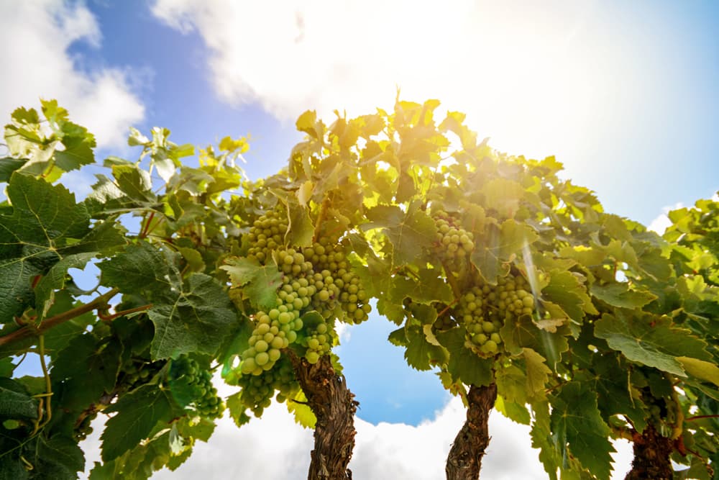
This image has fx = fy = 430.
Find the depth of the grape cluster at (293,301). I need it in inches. approximately 16.2 inches
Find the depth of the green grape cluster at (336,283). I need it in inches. approximately 17.9 inches
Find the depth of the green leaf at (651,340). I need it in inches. approximately 20.9 inches
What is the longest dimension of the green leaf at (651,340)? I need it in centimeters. approximately 14.6 centimeters
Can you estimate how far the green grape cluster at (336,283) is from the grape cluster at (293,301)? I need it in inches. approximately 2.3 inches
